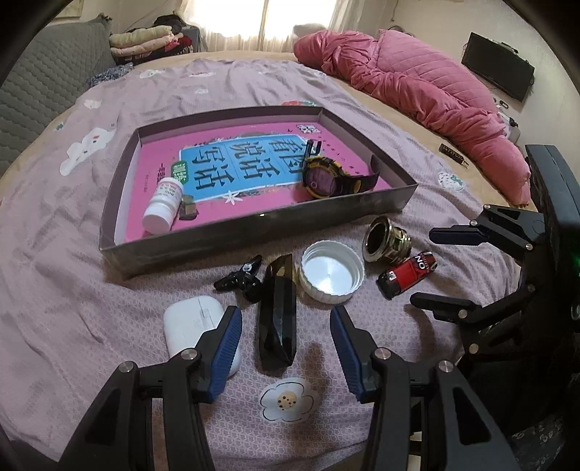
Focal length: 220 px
Measured from the camera, the farther of the pink quilt seen at (417, 94) and the wristwatch seen at (322, 177) is the pink quilt.
The distance from the camera to the shallow box seen at (253, 232) comes out to 165 mm.
Looking through the camera, the black bar seen at (277, 311) is about 134 mm away.
The small dark block seen at (187, 210) is at a depth of 183 mm.
The range from the camera to the point at (357, 148) is 279 mm.
Seen from the camera, the white earbud case seen at (190, 322) lies at a depth of 124 mm.
Relative to the camera, the pill bottle seen at (163, 204) sits at a depth of 153 mm.
